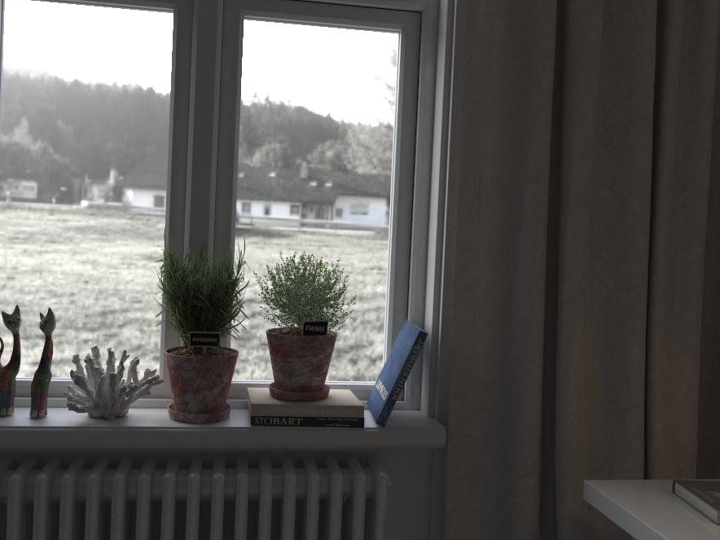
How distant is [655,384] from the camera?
61.0 inches

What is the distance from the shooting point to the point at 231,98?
63.5 inches

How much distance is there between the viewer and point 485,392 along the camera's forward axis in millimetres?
1561

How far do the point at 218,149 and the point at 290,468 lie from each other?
0.71m

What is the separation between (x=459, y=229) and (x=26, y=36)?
1032mm

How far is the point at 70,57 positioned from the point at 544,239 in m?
1.10

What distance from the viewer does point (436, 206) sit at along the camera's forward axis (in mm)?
1616

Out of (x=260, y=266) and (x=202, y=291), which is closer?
(x=202, y=291)

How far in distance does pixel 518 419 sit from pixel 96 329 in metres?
0.94

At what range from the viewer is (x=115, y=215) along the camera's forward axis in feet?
5.27

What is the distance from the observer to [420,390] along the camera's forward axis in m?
1.70

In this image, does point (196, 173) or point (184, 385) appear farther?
point (196, 173)

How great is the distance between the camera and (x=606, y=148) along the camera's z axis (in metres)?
1.56

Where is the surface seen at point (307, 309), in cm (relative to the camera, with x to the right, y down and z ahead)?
(-11, 8, 151)

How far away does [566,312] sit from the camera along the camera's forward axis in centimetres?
149

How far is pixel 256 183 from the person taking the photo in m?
1.66

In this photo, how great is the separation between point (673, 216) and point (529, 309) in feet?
1.31

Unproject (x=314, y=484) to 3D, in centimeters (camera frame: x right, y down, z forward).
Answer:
(-9, 43, 146)

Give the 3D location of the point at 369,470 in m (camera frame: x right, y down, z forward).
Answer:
(0.02, 0.42, 1.54)

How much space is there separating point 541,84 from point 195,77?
0.74 m

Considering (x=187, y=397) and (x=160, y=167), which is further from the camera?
(x=160, y=167)
